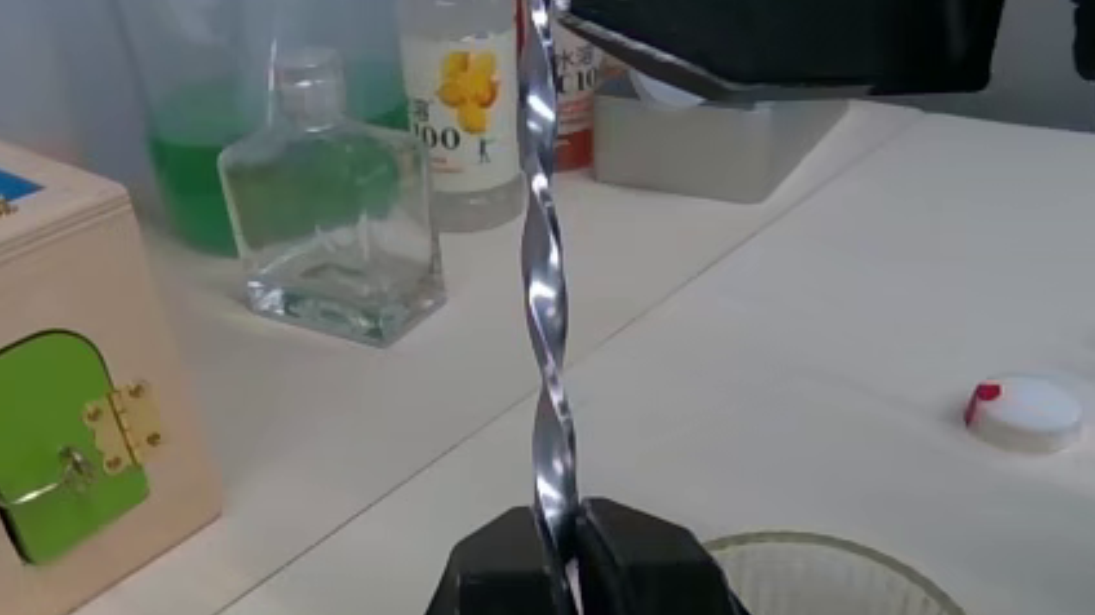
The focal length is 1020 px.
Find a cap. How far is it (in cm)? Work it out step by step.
Pixel: (1029, 414)
Edge pixels: (964, 414), (1080, 414)
Apparent size = 1080 - 964 = 116 px
True size: about 4.1 cm
Distance = focal length * true size / apparent size = 1020 * 4.1 / 116 = 36.1 cm
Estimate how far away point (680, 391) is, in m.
0.42
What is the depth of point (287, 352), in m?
0.48
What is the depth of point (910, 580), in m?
0.21
